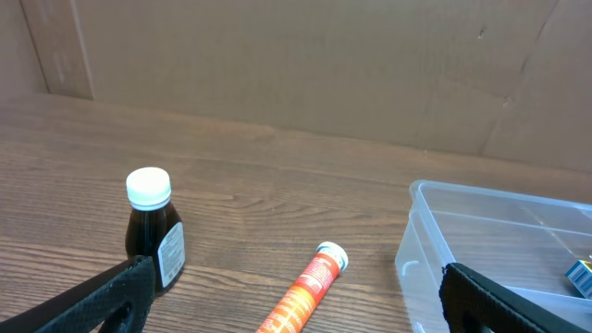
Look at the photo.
### Camera frame question: should the TCP go up or down to point at the orange tube seen at (305, 291)?
Go down.

### What forward advance puts the fingertips level with the orange tube seen at (305, 291)?
Roughly 4.3 inches.

### lateral offset of the orange tube seen at (305, 291) from the gripper fingers?
Best guess: 0.3 inches to the right.

